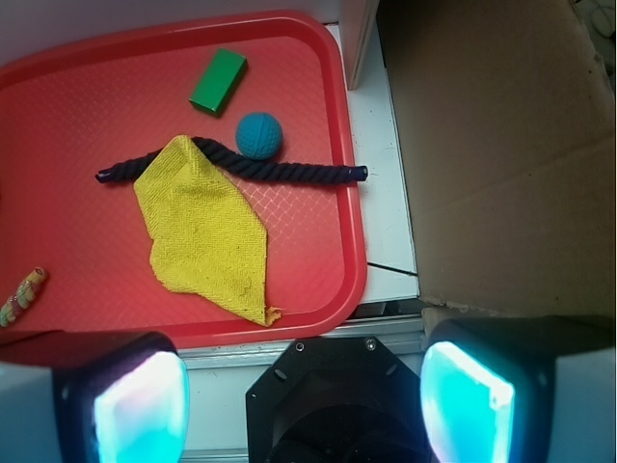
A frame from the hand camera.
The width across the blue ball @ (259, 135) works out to 0.039 m.
